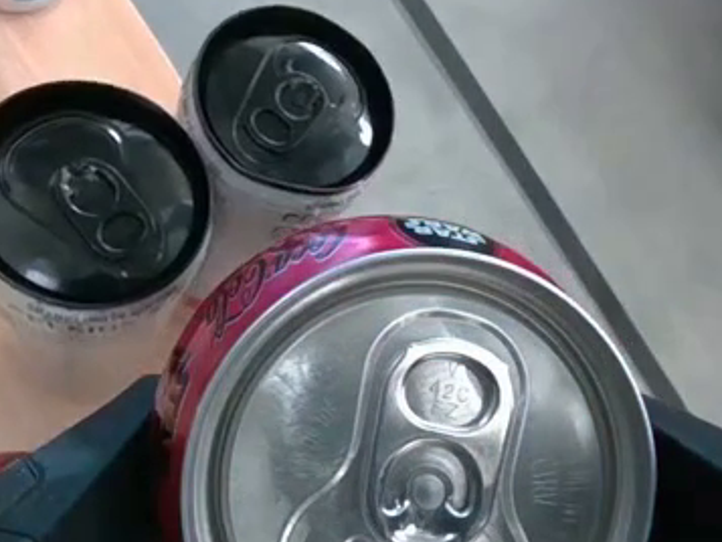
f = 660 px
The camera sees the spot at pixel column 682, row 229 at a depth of 74.5 inches.
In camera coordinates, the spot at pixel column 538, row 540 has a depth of 3.0 inches.
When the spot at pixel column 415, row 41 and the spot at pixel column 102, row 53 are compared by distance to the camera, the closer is the spot at pixel column 102, row 53.
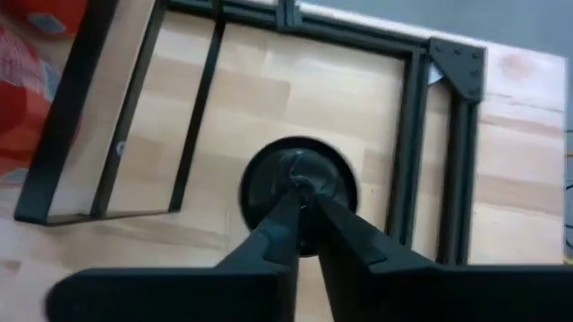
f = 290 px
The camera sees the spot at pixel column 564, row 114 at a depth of 12.6 inches.
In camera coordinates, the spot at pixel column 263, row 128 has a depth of 11.6 inches.
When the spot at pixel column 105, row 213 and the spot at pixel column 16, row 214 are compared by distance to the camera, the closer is the spot at pixel column 16, row 214.
